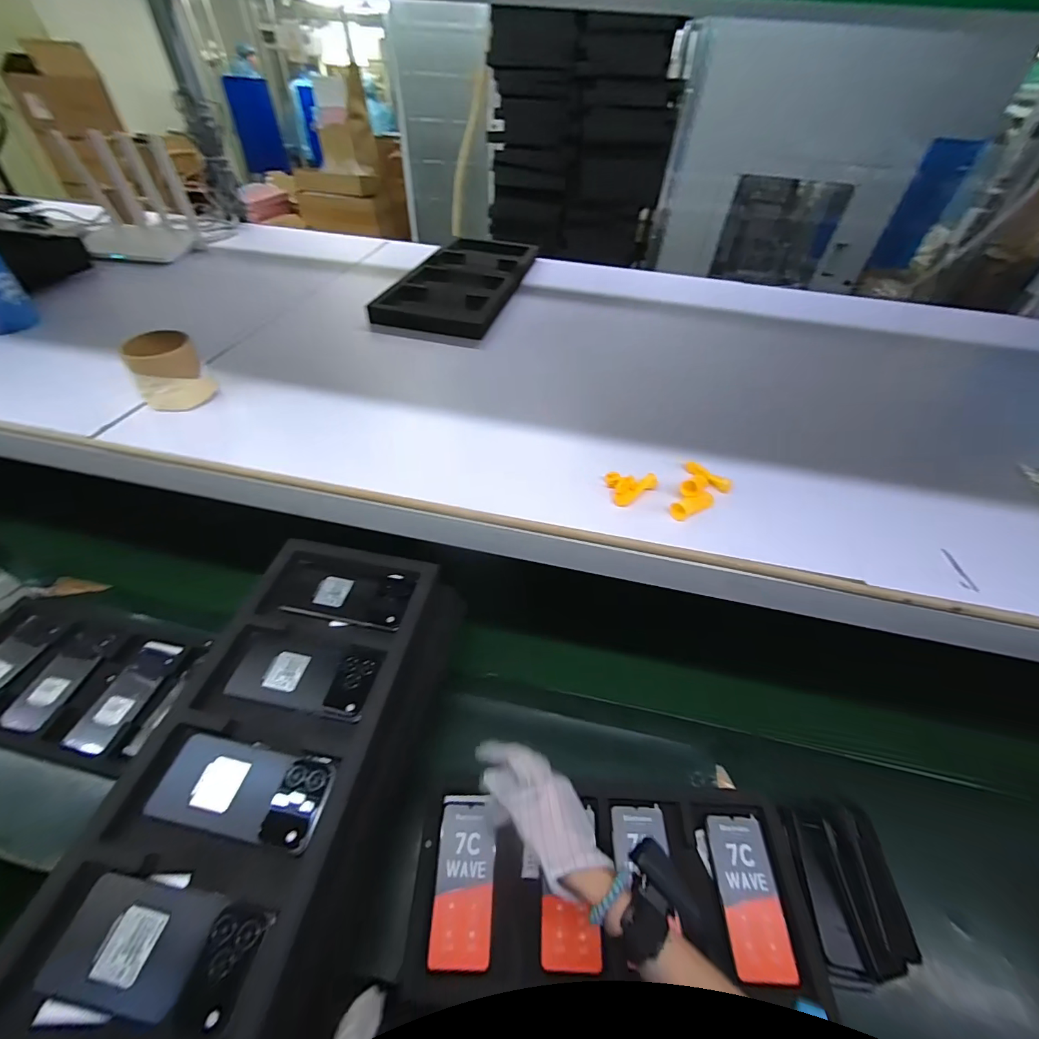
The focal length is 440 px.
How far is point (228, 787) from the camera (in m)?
0.414
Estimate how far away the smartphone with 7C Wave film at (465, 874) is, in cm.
55.6
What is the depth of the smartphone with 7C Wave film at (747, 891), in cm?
55.9
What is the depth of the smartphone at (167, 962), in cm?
34.8
